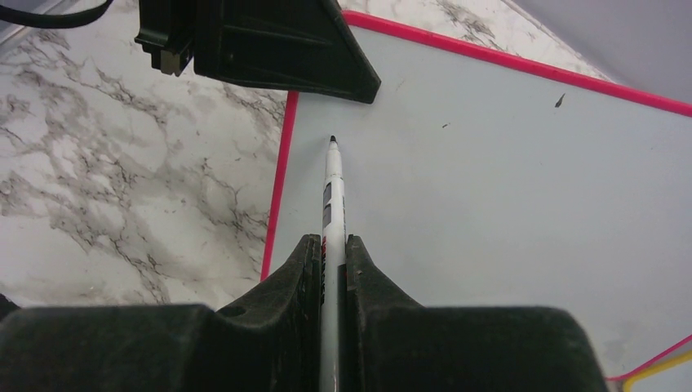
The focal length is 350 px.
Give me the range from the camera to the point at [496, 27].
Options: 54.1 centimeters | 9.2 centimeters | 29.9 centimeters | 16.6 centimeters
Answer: 54.1 centimeters
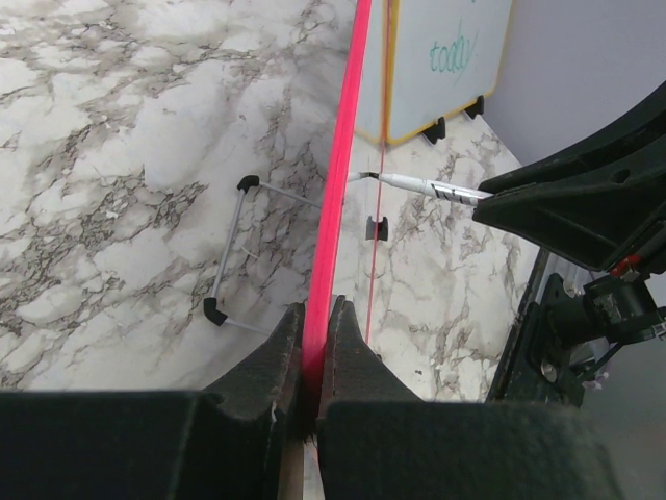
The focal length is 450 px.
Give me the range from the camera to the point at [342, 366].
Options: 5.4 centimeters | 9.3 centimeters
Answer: 9.3 centimeters
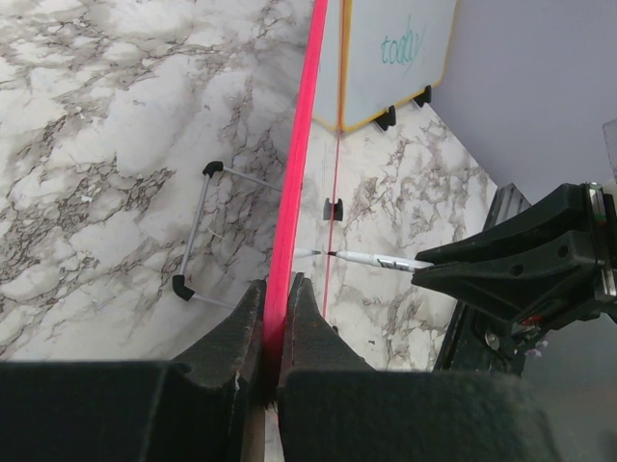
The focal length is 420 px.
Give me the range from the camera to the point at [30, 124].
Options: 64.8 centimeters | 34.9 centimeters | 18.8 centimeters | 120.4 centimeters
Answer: 34.9 centimeters
